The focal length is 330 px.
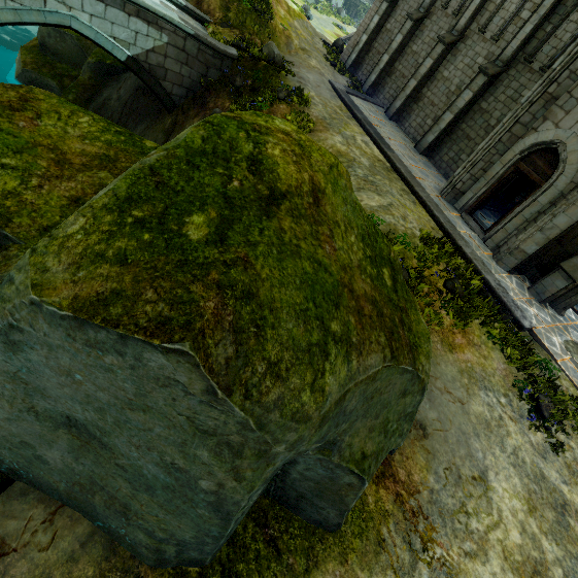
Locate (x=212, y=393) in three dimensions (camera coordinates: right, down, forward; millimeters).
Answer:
(-552, 752, 2452)

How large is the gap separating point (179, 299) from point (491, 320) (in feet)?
31.7

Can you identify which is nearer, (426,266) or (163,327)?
(163,327)

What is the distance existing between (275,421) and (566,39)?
18142 millimetres

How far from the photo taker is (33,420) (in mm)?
3197

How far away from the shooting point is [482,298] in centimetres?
959

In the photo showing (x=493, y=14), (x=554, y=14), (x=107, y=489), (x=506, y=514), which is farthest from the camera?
(x=493, y=14)

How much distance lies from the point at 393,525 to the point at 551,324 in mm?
9612

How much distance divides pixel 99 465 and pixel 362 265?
11.2 ft

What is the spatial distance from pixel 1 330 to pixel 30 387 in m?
0.66

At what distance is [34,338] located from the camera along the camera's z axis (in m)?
2.59

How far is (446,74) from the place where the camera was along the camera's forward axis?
16401mm

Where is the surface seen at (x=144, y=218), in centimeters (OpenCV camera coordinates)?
(-119, -58, 274)

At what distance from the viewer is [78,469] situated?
3.37 meters

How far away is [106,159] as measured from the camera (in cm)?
438

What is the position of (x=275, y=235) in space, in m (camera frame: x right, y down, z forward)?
(-0.12, -0.48, 2.92)

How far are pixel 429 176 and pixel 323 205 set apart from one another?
13855 mm

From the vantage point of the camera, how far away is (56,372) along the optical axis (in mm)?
2749

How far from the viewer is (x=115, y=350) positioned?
244 cm

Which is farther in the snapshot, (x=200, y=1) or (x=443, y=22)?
(x=443, y=22)

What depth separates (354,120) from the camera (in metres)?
16.1

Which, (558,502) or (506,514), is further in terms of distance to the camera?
(558,502)

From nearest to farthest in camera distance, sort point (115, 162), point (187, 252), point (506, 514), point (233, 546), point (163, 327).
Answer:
point (163, 327)
point (187, 252)
point (233, 546)
point (115, 162)
point (506, 514)
